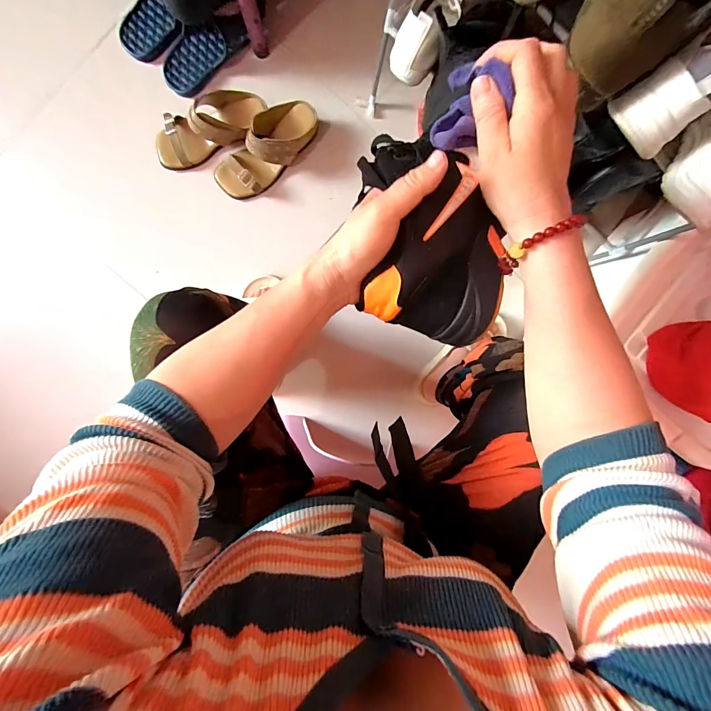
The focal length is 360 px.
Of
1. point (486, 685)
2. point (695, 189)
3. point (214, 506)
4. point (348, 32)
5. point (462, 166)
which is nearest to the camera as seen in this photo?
point (486, 685)

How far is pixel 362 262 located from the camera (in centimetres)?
27.5

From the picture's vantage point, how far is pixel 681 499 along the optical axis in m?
0.26

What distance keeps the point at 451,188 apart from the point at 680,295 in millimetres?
519

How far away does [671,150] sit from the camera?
0.47 meters

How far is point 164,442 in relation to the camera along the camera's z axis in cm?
24.9

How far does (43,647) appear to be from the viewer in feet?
0.42

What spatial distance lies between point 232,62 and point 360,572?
90.5 centimetres

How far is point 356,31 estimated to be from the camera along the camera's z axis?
0.71 m

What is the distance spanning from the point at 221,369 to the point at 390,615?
0.658ft

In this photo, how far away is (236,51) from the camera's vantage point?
0.70 m

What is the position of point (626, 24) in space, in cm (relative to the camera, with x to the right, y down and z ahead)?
(25.8, -31.4, 33.8)

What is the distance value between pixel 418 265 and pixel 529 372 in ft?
0.46

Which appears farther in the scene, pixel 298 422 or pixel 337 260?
pixel 298 422

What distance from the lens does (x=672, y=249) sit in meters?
0.54

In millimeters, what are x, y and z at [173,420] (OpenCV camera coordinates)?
(-132, 47, 257)

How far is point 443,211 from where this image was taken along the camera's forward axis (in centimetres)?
27.7

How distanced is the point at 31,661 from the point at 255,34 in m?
0.90

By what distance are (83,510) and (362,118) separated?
0.85m

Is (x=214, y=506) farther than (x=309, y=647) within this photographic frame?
Yes

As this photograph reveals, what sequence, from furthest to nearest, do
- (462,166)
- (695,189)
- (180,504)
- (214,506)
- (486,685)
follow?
(695,189) > (214,506) > (462,166) > (180,504) > (486,685)

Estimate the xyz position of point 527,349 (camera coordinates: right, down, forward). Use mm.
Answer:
(152, -5, 315)

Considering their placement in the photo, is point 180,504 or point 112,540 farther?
point 180,504
